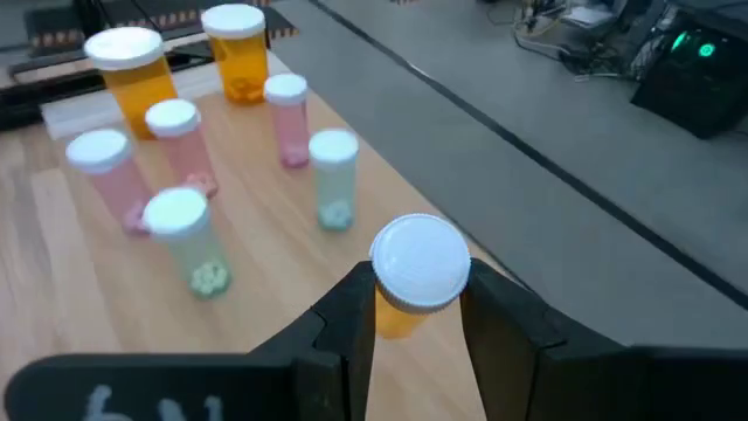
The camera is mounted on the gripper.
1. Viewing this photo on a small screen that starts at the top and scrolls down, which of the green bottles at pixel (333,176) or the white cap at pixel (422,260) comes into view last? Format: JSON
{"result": "the white cap"}
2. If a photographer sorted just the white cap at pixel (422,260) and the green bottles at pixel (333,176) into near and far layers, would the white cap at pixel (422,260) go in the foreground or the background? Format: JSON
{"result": "the foreground"}
